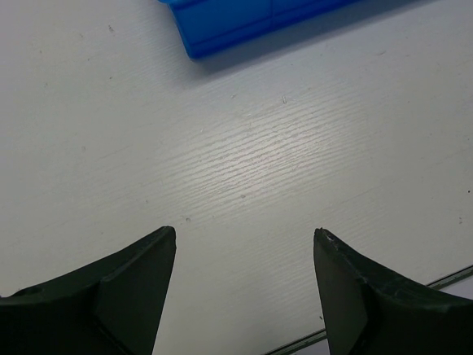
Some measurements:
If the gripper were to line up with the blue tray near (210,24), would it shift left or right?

Left.

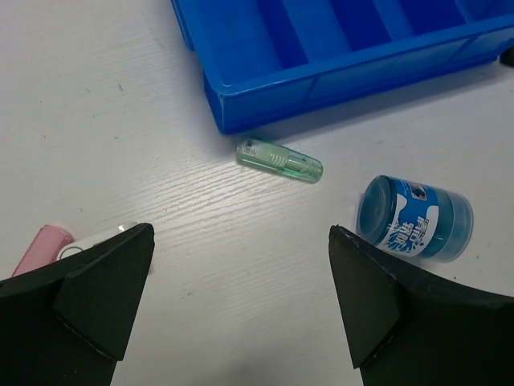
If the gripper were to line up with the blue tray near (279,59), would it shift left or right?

Right.

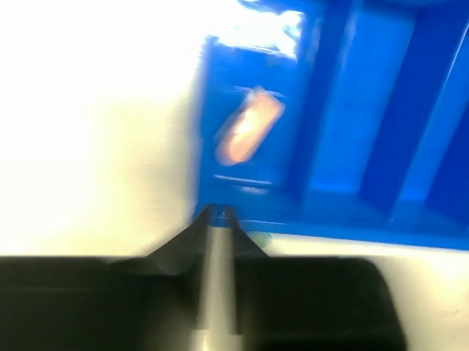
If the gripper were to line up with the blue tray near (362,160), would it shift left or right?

Right.

